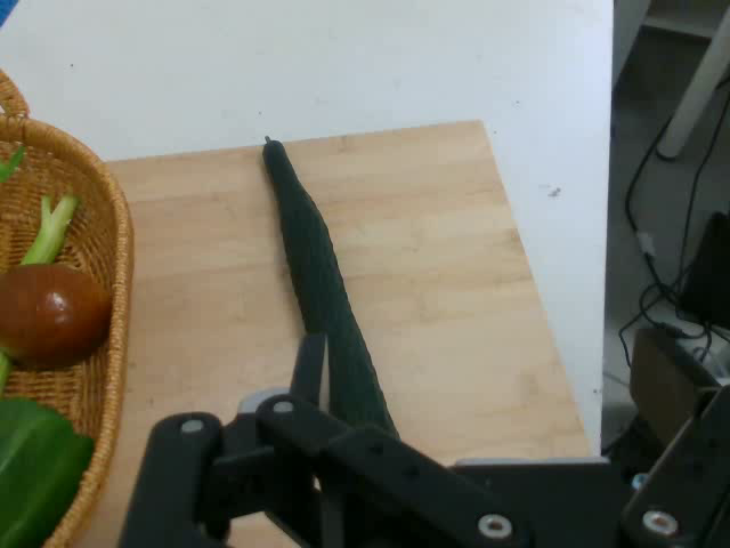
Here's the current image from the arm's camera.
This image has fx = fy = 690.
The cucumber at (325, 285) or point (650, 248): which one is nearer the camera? The cucumber at (325, 285)
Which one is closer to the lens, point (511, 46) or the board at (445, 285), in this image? The board at (445, 285)
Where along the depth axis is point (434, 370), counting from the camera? 481 millimeters
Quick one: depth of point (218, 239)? 535 millimeters
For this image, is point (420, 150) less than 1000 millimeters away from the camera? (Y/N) Y
